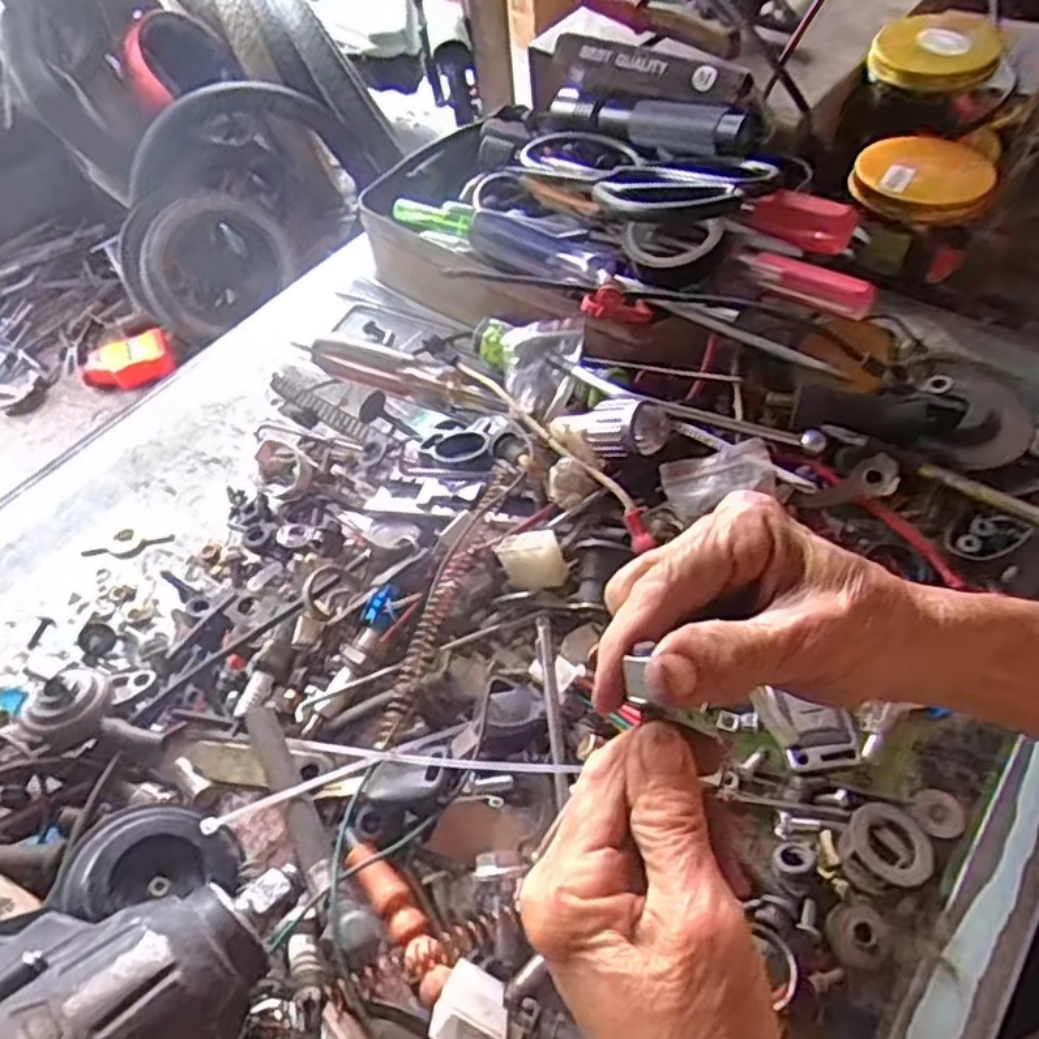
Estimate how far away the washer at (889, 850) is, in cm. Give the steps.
Endpoints: (846, 844), (932, 844)
Real size ≈ 3.5 cm
Apparent size = 932 - 846 = 86 px
Focal length ≈ 820 px
Depth = focal length * real size / apparent size = 820 * 3.5 / 86 = 33.4 cm
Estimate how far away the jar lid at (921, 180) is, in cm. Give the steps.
Endpoints: (847, 180), (997, 180)
Real size ≈ 9.7 cm
Apparent size = 997 - 847 = 150 px
Depth = focal length * real size / apparent size = 820 * 9.7 / 150 = 53.0 cm
